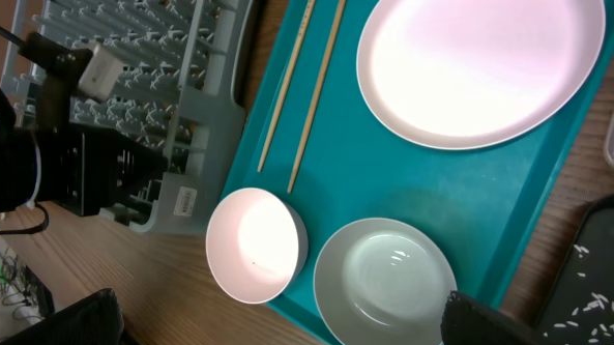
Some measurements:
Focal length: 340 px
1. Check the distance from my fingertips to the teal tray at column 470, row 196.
roughly 264 millimeters
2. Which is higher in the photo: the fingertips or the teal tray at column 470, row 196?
the teal tray at column 470, row 196
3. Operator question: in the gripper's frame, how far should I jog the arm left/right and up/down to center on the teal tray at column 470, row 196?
168 millimeters right / 61 millimeters down
